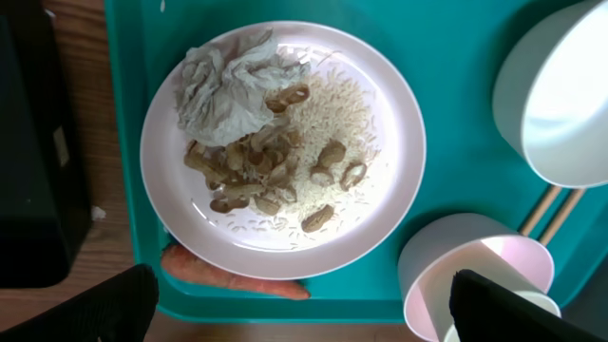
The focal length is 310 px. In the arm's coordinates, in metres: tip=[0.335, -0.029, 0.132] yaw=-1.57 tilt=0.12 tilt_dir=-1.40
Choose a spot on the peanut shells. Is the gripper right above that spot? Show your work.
Peanut shells: pixel (257, 165)
Spot straight below the gripper: (284, 158)
Offset right in the image: about -0.016 m
Offset up in the image: about -0.005 m
Image right, in the arm's axes = (cos(yaw), sin(yaw)) = (cos(-1.57), sin(-1.57)) = (0.001, -1.000)
Image up, in the arm's axes = (-sin(yaw), cos(yaw)) = (1.000, 0.001)
Move = offset right * image right + offset up * image up = -0.016 * (0.001, -1.000) + (-0.005) * (1.000, 0.001) = (-0.005, 0.016) m
Goal = tip + move = (0.335, -0.029) + (-0.005, 0.016) = (0.330, -0.013) m
Distance to move = sqrt((-0.005)^2 + 0.016^2) = 0.017 m
Lined up (within 0.02 m)? 0.017 < 0.02, so yes
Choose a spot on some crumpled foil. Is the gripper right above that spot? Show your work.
Crumpled foil: pixel (229, 80)
Spot straight below the gripper: (284, 158)
Offset right in the image: about -0.028 m
Offset up in the image: about 0.046 m
Image right, in the arm's axes = (cos(yaw), sin(yaw)) = (cos(-1.57), sin(-1.57)) = (0.001, -1.000)
Image up, in the arm's axes = (-sin(yaw), cos(yaw)) = (1.000, 0.001)
Move = offset right * image right + offset up * image up = -0.028 * (0.001, -1.000) + 0.046 * (1.000, 0.001) = (0.046, 0.028) m
Goal = tip + move = (0.335, -0.029) + (0.046, 0.028) = (0.381, -0.001) m
Distance to move = sqrt(0.046^2 + 0.028^2) = 0.054 m
Lined up (within 0.02 m)? 0.054 >= 0.02, so no
